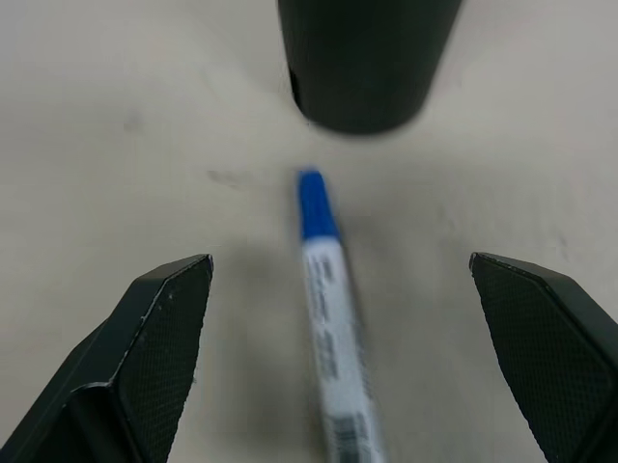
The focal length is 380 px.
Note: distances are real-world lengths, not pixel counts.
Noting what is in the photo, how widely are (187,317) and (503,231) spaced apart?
0.373 ft

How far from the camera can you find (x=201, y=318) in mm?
93

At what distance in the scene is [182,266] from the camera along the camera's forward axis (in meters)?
0.086

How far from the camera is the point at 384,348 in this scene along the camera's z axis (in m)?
0.120

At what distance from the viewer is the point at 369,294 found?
12.9cm

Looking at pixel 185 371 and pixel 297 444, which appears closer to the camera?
pixel 185 371

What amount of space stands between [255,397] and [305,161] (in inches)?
3.60

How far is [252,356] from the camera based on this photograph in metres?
0.117

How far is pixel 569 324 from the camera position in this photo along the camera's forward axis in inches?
2.53

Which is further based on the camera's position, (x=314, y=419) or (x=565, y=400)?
(x=314, y=419)

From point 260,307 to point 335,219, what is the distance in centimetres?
4.3

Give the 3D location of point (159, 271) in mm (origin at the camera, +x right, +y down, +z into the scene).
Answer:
(-32, 8, 81)

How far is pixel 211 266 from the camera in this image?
10.3 cm

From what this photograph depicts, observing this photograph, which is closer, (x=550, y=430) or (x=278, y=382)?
(x=550, y=430)

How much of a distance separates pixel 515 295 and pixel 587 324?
1.9 cm

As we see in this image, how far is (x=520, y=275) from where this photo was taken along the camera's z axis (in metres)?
0.079

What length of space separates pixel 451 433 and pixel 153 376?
83 millimetres

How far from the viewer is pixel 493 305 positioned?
90 millimetres

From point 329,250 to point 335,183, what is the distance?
35 mm

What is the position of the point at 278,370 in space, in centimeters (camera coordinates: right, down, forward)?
(-0.9, 4.2, 11.6)

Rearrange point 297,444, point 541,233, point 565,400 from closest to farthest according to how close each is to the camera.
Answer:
point 565,400 < point 297,444 < point 541,233

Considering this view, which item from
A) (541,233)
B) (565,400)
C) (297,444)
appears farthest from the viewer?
(541,233)

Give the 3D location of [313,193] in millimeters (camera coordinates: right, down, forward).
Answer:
(2, -15, 137)
